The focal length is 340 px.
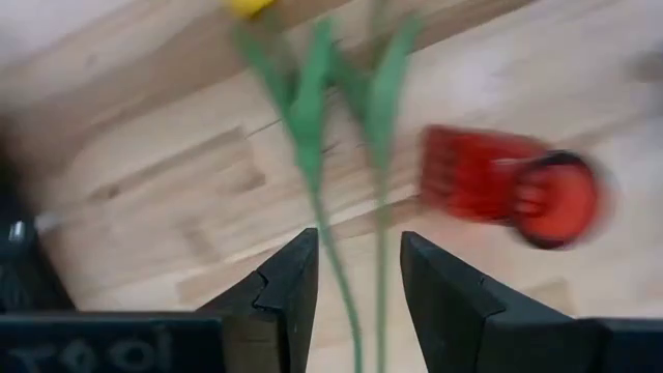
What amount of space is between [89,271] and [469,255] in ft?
0.94

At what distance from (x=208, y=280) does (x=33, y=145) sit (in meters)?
0.16

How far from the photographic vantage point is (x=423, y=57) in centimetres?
21.5

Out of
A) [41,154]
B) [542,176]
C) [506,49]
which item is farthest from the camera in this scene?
[41,154]

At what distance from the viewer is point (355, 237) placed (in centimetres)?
24.0

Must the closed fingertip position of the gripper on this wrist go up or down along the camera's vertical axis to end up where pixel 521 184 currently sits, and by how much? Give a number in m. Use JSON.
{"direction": "up", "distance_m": 0.021}

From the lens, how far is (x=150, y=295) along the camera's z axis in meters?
0.26

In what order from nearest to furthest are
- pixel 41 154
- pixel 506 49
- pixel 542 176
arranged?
1. pixel 542 176
2. pixel 506 49
3. pixel 41 154

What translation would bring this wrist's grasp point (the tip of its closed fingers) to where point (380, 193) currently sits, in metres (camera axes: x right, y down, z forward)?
(0.022, -0.016, 0.124)

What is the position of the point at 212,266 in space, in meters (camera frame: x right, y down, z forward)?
(-0.090, 0.058, 0.250)

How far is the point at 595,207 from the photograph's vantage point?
11.9 cm

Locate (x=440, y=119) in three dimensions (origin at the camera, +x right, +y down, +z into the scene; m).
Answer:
(0.071, -0.046, 0.222)

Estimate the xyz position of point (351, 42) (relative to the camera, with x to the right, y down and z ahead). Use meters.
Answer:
(0.011, -0.094, 0.216)

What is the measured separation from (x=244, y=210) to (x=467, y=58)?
18.1cm

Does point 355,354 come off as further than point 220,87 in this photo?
Yes

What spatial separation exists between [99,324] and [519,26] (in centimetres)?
25.2

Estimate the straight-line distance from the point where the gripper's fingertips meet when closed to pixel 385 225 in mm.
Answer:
130

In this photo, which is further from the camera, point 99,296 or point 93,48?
point 99,296

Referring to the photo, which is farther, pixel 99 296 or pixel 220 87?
pixel 99 296

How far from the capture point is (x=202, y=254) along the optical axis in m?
0.25

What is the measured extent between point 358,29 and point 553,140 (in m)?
0.15

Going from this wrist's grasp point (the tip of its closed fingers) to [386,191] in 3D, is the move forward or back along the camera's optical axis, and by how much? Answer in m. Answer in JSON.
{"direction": "forward", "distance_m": 0.123}

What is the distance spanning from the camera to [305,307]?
0.08 meters

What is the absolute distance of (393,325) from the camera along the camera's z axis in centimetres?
25.1

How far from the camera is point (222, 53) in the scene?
221mm

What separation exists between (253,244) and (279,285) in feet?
0.61

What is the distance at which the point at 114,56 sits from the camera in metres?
0.23
